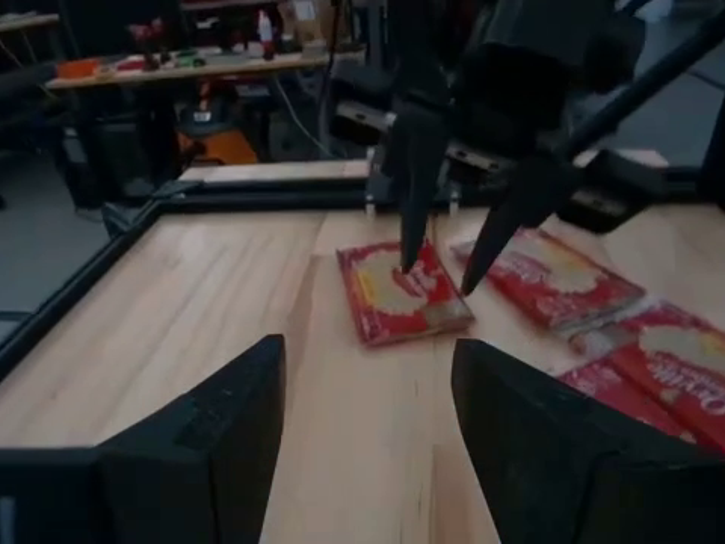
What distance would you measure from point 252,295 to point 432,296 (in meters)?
0.186

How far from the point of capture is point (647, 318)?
417 millimetres

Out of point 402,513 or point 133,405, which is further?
point 133,405

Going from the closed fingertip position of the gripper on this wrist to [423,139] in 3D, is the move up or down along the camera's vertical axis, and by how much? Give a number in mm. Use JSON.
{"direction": "up", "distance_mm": 90}

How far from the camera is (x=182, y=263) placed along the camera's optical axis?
57.6cm

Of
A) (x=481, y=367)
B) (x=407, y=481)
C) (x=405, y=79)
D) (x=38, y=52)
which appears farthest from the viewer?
(x=38, y=52)

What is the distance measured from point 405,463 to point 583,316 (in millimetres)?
203

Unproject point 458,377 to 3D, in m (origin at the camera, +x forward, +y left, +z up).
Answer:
(0.103, -0.020, -0.022)

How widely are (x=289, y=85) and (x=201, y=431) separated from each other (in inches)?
136.24

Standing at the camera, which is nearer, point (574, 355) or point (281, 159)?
point (574, 355)

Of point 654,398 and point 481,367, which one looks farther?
point 654,398

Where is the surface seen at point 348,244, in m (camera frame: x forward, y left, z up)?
(0.587, 0.018, 0.033)

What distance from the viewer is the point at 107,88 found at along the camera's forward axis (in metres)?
2.792

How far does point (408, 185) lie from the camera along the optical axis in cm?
26.6

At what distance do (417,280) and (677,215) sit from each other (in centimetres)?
33.6

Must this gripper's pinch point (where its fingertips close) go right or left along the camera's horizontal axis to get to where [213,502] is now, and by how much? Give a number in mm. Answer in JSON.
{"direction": "left", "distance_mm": 21}

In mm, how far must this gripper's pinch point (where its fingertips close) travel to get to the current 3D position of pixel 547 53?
179

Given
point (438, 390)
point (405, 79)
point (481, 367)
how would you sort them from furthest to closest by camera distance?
point (438, 390), point (405, 79), point (481, 367)

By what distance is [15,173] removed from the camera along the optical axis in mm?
3550

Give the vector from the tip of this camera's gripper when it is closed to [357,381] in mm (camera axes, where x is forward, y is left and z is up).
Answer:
(285, 8, -68)

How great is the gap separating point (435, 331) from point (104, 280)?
39.0 centimetres

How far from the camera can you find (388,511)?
299 mm

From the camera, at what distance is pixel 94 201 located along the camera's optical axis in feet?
9.478

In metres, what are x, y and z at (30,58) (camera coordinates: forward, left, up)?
(3.359, 2.385, 1.539)

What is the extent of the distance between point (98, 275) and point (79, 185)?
2.742m

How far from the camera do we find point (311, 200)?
0.671 meters

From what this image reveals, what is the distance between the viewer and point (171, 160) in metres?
2.863
